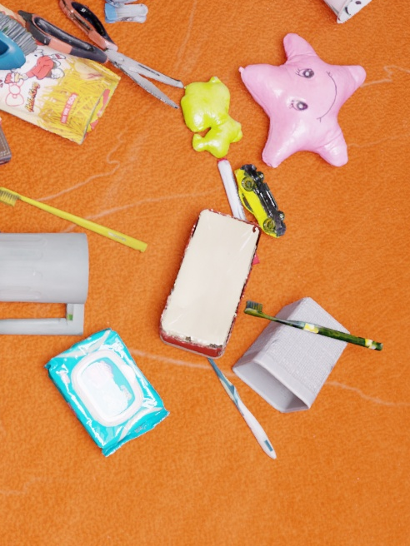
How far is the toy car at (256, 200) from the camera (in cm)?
99.4
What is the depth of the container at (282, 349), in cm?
94.7
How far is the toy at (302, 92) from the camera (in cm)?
101.8
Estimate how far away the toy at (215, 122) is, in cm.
100.1
